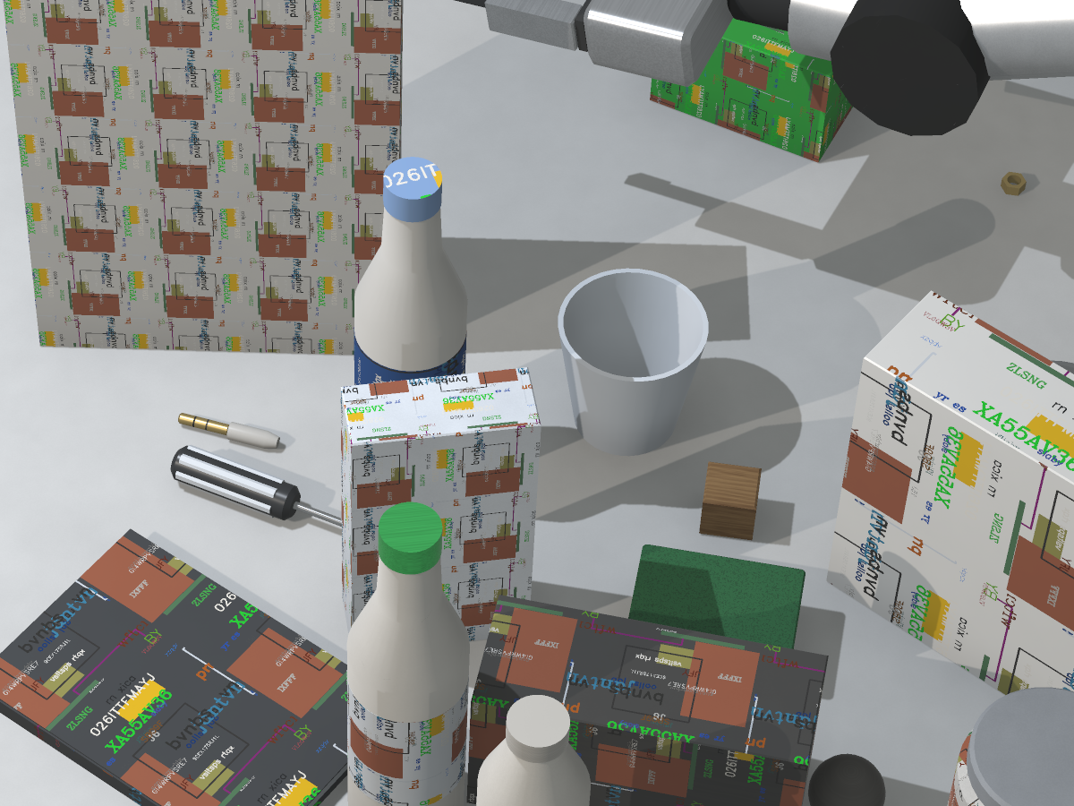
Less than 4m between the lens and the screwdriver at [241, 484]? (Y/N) Y.
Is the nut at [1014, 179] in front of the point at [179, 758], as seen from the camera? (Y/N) N.
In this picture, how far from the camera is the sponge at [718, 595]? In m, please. ~1.87m.
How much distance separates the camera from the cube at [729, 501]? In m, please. ~1.92m.
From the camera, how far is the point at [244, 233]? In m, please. ~1.93m.
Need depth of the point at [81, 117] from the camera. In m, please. ~1.87m.
